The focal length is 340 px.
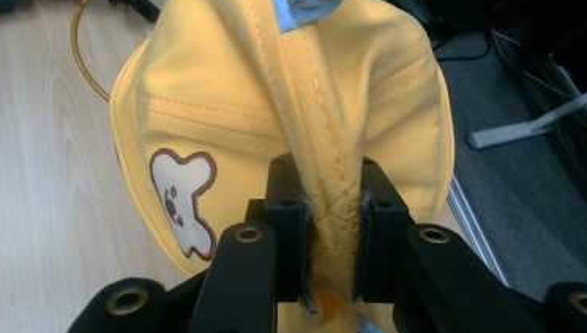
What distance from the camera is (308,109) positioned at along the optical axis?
0.08 meters

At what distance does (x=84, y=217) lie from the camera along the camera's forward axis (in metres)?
0.37

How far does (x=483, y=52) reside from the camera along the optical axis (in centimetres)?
170.0

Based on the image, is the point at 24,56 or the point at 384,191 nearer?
the point at 384,191

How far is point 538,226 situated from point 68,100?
1623 millimetres

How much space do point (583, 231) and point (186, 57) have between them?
184.8 centimetres

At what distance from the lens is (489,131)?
4.767 feet

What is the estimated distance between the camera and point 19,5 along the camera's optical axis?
0.43 meters

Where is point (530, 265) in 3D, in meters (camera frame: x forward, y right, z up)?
(1.301, 0.894, -0.375)

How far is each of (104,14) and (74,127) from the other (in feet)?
0.58

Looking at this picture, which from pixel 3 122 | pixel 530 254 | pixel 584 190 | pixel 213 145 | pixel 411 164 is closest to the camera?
pixel 213 145

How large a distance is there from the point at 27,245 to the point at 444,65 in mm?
1661

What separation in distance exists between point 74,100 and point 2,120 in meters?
0.08

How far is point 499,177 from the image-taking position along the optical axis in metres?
1.42

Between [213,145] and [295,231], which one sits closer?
[295,231]

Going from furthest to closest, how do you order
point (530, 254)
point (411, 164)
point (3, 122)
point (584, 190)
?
point (584, 190)
point (530, 254)
point (3, 122)
point (411, 164)

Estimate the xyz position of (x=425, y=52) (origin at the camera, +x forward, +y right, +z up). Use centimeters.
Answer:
(13.3, 5.1, 4.4)

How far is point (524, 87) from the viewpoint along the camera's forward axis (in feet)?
5.54

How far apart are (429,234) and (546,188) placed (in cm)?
175.5

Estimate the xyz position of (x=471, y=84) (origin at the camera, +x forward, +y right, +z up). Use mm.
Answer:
(1587, 815, 377)

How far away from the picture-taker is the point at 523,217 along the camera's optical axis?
1.38m

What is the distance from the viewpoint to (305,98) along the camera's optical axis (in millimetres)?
83

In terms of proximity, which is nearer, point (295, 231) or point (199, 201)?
point (295, 231)
